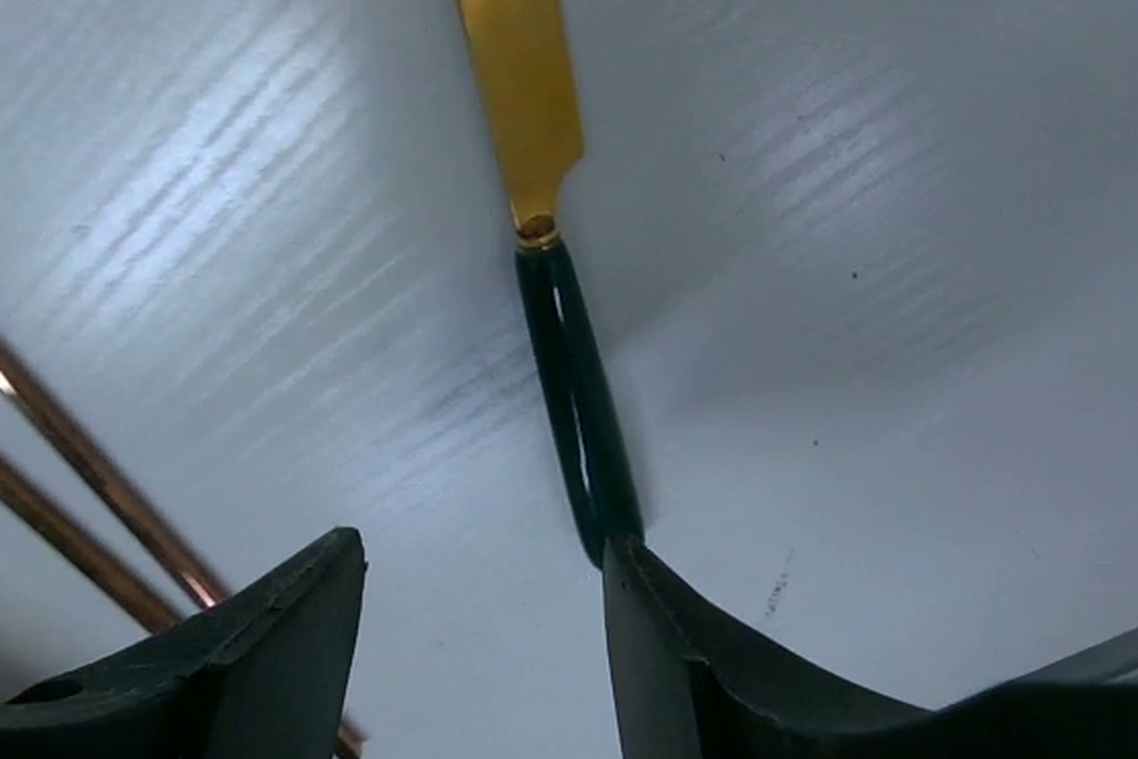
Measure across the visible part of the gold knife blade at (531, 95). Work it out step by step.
Actual span ≈ 1.5 cm
Opposite edges: (484, 106), (572, 87)
Span in the image = √((572 − 484)² + (106 − 87)²) = 90 px
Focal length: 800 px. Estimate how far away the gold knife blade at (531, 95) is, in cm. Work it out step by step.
Distance = focal length × actual span ÷ span in the image = 800 × 1.5 ÷ 90 = 13.3 cm
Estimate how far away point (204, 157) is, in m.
0.139
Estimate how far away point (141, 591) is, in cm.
20.2
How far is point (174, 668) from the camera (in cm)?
8.2
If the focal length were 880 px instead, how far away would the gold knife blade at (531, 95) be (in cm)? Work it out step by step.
Distance = focal length × actual span ÷ span in the image = 880 × 1.5 ÷ 90 = 14.7 cm
